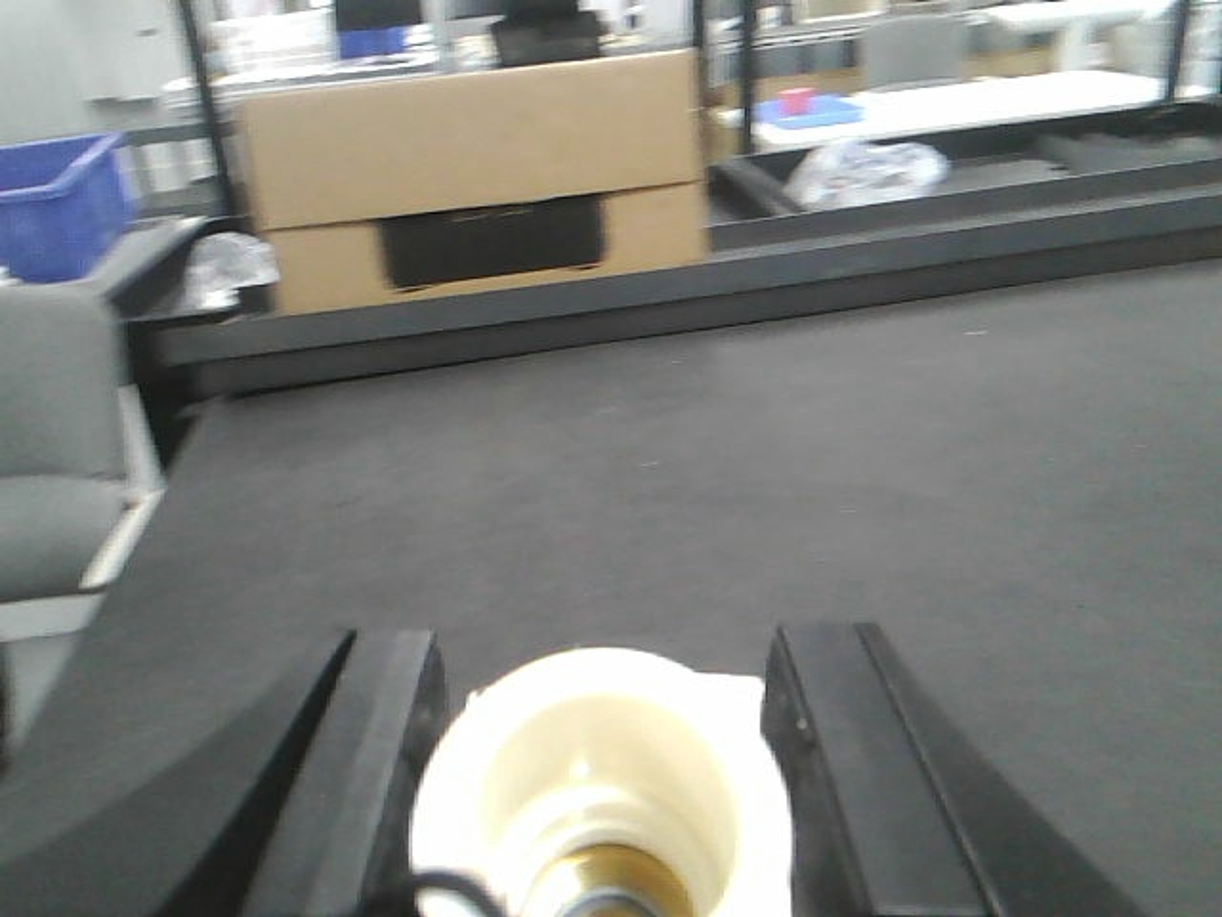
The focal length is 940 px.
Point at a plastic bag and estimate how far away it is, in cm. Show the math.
Pixel: (846, 172)
Opposite edges: (793, 173), (946, 173)
Size in pixels = 946 − 793 = 153 px
Actual size ≈ 27.7 cm
Distance from the camera = focal length × actual size ÷ size in pixels = 940 × 27.7 ÷ 153 = 170.2 cm
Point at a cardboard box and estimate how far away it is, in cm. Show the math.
Pixel: (434, 186)
Opposite edges: (252, 207), (698, 155)
Size in pixels = √((698 − 252)² + (207 − 155)²) = 449 px
Actual size ≈ 45.7 cm
Distance from the camera = focal length × actual size ÷ size in pixels = 940 × 45.7 ÷ 449 = 95.7 cm
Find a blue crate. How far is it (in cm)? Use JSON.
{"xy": [65, 201], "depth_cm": 149.0}
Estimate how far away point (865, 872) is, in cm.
7.1
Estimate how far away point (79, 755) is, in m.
0.557
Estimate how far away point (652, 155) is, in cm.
100.0
